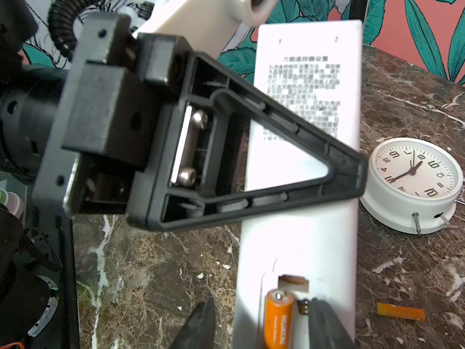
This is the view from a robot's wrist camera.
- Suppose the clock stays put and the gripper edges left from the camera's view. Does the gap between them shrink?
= no
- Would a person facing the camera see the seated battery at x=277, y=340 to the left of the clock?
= no
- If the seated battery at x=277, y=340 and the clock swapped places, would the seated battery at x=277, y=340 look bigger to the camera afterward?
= no
